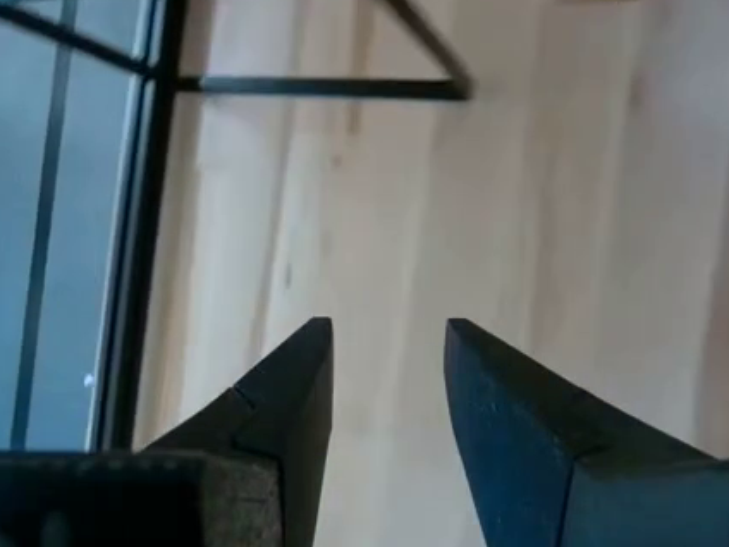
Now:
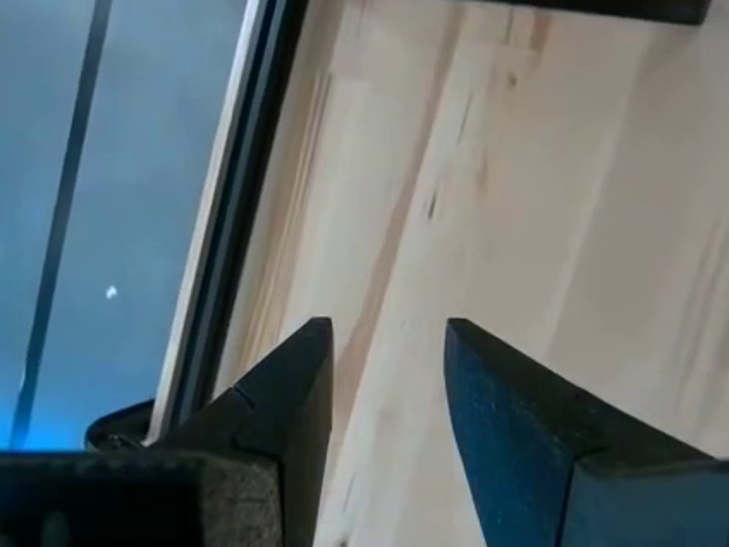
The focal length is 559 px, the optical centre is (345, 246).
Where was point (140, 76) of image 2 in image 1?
[98, 167]
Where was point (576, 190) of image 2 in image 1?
[398, 247]
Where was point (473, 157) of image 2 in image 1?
[316, 228]
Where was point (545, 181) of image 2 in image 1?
[373, 243]
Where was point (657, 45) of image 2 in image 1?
[442, 121]
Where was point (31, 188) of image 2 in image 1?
[2, 286]
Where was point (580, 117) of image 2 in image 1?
[392, 186]
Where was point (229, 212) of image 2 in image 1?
[123, 299]
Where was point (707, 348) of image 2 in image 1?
hidden
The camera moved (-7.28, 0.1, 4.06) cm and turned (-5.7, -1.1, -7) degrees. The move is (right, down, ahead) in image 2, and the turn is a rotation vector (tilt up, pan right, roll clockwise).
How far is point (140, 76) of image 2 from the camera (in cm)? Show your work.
In image 1: (98, 167)
Lens distortion: small
Corrected for the turn = (98, 167) rotated by (5.7, 1.1, 7) degrees = (120, 81)
Shift in x = 120 - 140 = -20 px
Pixels from centre = 120 - 345 = -225 px
Depth = (focal length * move right - pixels from centre * move ahead) / shift = (559 * (-7.28) - (-225) * 4.06) / (-20) = (-4069.52 - (-913.5)) / (-20) = -3156.02 / (-20) = 157.8 cm
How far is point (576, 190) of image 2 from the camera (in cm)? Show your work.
In image 1: (398, 247)
Lens distortion: small
Corrected for the turn = (398, 247) rotated by (5.7, 1.1, 7) degrees = (412, 198)
Shift in x = 412 - 576 = -164 px
Pixels from centre = 412 - 345 = 67 px
Depth = (focal length * move right - pixels from centre * move ahead) / shift = (559 * (-7.28) - 67 * 4.06) / (-164) = (-4069.52 - 272.02) / (-164) = -4341.54 / (-164) = 26.5 cm
